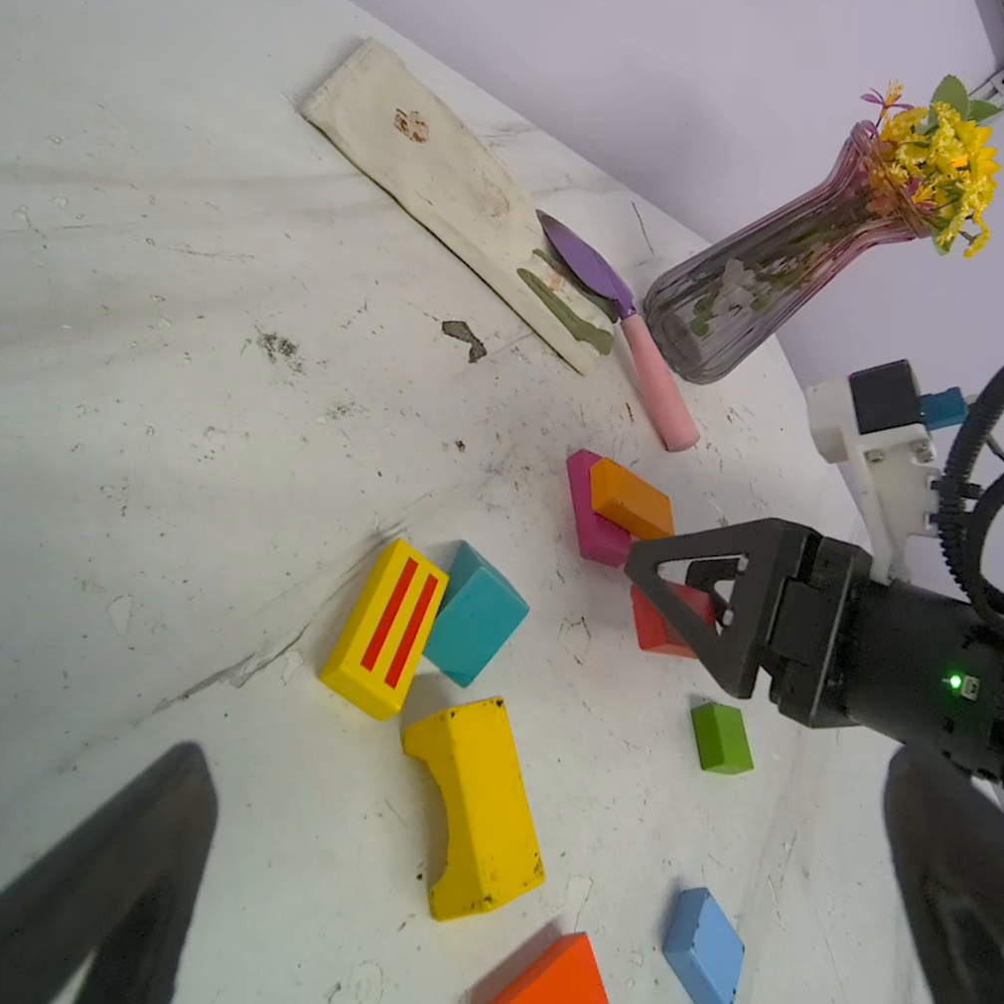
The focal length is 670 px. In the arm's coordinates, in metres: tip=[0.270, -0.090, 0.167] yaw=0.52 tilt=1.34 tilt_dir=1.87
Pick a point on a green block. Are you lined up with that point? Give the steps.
Green block: pixel (720, 736)
Spot straight below the gripper: (145, 949)
Offset right in the image ≈ 0.252 m
Offset up in the image ≈ 0.107 m
Image right, in the arm's axes = (cos(yaw), sin(yaw)) = (cos(0.52), sin(0.52)) = (0.868, 0.497)
Image up, in the arm's axes = (-sin(yaw), cos(yaw)) = (-0.497, 0.868)
Move = offset right × image right + offset up × image up = 0.252 × (0.868, 0.497) + 0.107 × (-0.497, 0.868) = (0.166, 0.218) m
Goal = tip + move = (0.270, -0.090) + (0.166, 0.218) = (0.436, 0.128) m
Length of the move = √(0.166² + 0.218²) = 0.274 m
Lined up (within 0.02 m)? 0.274 ≥ 0.02, so no
